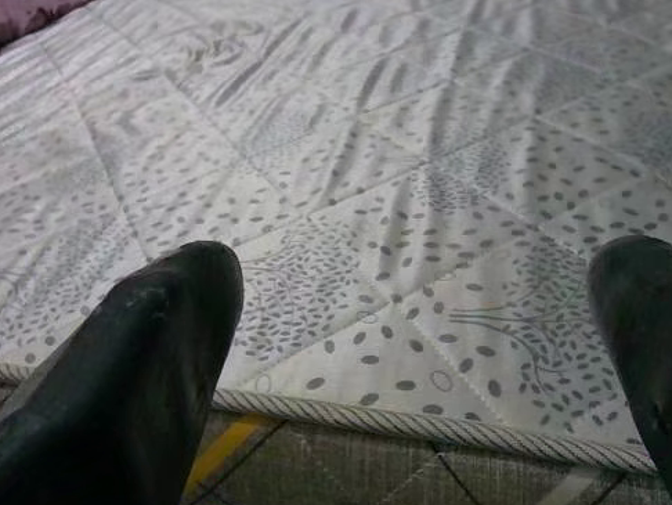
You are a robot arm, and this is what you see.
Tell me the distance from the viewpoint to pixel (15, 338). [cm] 33.4 cm
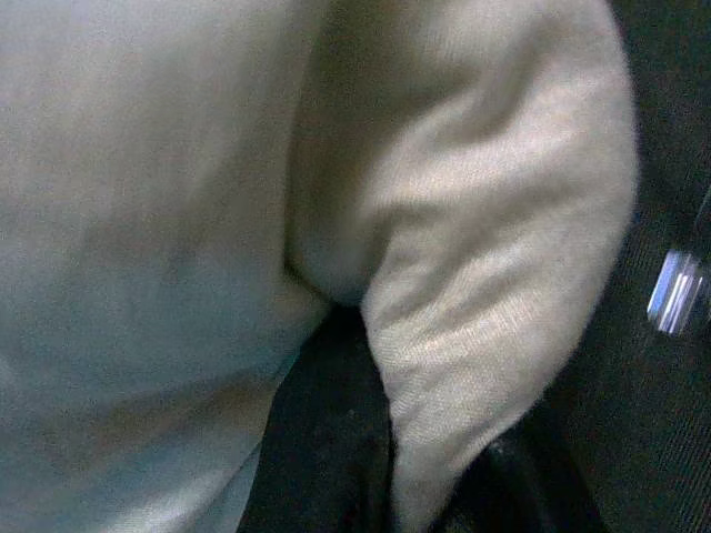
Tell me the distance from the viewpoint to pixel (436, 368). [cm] 5.9 cm
